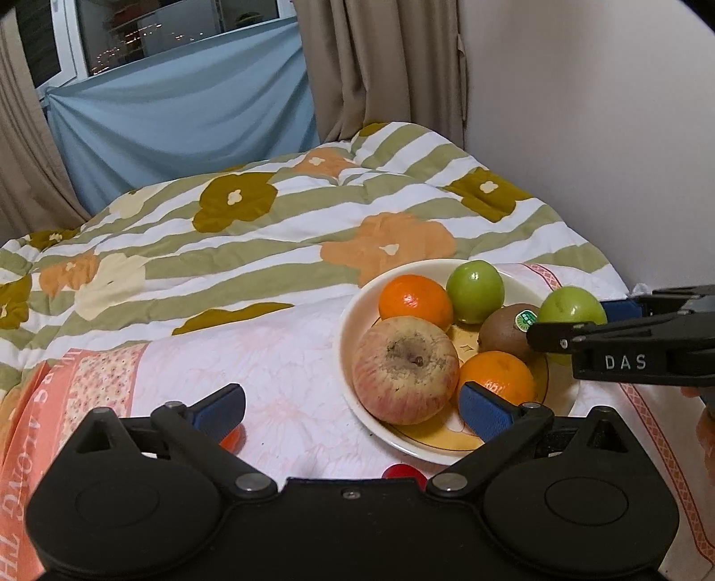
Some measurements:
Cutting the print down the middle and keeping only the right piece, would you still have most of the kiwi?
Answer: Yes.
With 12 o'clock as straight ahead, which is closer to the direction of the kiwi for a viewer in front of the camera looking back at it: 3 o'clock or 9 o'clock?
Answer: 9 o'clock.
